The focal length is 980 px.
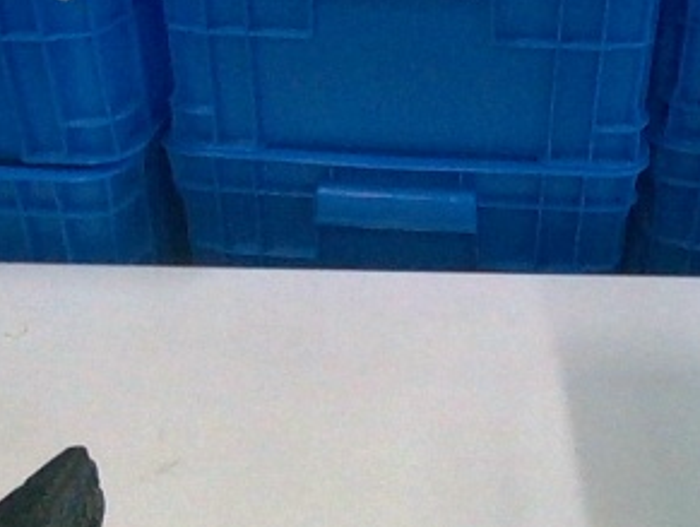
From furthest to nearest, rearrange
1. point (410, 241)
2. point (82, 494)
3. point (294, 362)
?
point (410, 241)
point (294, 362)
point (82, 494)

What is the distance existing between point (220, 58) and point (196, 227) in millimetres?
125

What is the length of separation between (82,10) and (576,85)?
0.290 m

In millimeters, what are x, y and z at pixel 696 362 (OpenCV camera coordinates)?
(185, 53, 511)

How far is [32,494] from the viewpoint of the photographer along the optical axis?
0.091 meters

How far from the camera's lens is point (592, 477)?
441 millimetres

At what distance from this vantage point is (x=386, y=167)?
0.613m

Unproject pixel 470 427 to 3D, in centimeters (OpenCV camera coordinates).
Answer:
(5.9, 8.0, 47.7)

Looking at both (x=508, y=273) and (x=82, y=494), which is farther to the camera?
(x=508, y=273)

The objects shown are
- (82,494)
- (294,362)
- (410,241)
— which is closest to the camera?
(82,494)

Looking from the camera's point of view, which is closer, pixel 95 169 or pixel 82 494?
pixel 82 494

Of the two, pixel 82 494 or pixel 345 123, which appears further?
pixel 345 123

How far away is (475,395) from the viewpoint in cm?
49.7

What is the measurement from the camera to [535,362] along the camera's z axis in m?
0.518

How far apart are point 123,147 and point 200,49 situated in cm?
7.7

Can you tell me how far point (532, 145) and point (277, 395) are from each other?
0.749 feet

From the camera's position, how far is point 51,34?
1.856ft

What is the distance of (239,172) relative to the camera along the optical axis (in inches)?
25.08

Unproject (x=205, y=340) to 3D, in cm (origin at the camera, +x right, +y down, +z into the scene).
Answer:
(-8.0, 4.3, 54.9)

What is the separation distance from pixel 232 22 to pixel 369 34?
3.27 inches

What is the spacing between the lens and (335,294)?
22.89 inches

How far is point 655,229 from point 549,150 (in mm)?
117

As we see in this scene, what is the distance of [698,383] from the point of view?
1.621 feet
